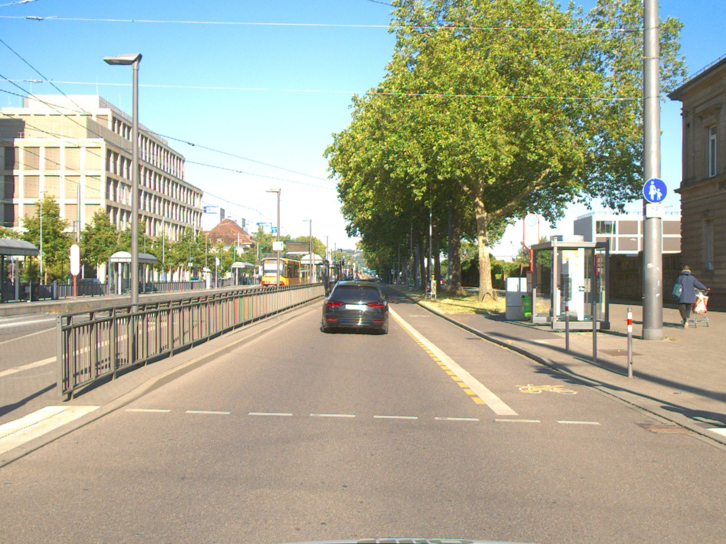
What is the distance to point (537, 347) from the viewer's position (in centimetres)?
1589

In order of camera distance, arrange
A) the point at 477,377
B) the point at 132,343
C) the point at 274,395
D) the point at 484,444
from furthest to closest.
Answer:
the point at 477,377
the point at 132,343
the point at 274,395
the point at 484,444

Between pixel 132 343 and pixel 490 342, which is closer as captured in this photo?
pixel 132 343

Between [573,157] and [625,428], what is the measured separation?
29.6 meters

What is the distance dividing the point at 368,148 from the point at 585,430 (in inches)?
1157

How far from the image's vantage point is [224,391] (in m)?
9.62

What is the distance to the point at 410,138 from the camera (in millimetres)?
33960

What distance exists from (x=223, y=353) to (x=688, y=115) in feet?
92.0

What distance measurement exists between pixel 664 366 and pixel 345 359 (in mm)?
5712

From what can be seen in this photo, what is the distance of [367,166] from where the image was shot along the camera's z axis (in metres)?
36.0

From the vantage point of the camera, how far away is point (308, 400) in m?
8.99

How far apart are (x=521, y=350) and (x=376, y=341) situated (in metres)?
3.51

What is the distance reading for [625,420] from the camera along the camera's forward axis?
8241 millimetres

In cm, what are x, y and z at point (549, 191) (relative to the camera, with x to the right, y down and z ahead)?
(1179, -482, 4605)

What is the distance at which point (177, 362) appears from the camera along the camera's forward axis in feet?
38.5

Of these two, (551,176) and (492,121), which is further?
(551,176)

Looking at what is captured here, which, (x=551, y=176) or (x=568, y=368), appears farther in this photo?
(x=551, y=176)

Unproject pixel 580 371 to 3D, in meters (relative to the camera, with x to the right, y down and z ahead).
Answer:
(3.75, 1.64, 12.61)

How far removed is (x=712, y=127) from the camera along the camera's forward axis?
3213cm

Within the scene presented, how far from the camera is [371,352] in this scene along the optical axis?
14922mm

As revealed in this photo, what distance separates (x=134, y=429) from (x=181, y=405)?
1.36m

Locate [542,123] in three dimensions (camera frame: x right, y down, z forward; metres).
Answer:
(8.81, -6.93, 35.64)

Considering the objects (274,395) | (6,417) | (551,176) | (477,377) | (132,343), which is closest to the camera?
(6,417)
